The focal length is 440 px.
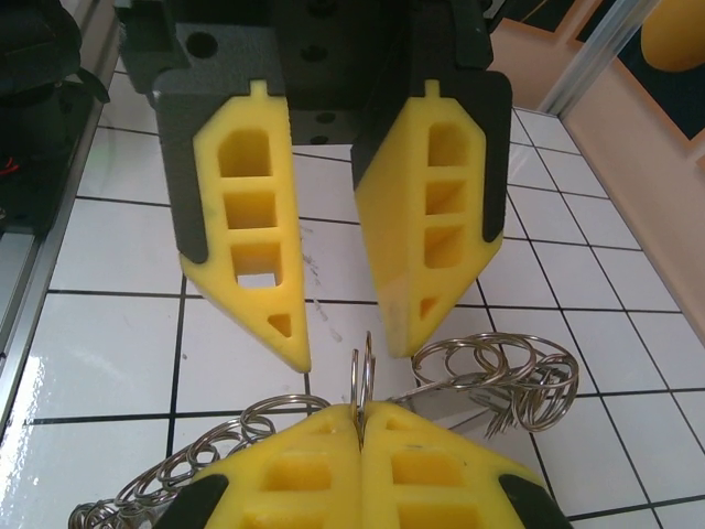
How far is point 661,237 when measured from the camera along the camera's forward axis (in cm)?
62.7

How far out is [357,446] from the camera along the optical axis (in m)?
0.071

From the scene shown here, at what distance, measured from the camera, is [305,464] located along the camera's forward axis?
7.1 centimetres

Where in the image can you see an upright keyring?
(366,380)

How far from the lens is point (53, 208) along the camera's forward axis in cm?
36.6

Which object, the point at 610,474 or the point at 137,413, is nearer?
the point at 137,413

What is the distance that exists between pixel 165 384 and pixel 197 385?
2.2 centimetres

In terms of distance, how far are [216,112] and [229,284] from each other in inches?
1.41

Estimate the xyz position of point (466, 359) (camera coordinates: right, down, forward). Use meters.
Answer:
(0.110, 0.087, 0.418)

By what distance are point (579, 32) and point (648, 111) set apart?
0.180 m

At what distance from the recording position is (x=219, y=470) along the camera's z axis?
0.065 m

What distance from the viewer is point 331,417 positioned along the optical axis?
0.083m

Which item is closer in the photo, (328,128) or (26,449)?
(328,128)

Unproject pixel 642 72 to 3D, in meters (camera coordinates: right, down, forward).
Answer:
(0.456, -0.309, 0.675)

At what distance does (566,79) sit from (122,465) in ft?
2.836

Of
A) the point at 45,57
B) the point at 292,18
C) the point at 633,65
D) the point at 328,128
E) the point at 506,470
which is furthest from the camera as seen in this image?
the point at 633,65

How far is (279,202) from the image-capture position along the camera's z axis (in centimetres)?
9.4

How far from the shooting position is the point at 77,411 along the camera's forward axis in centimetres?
29.1
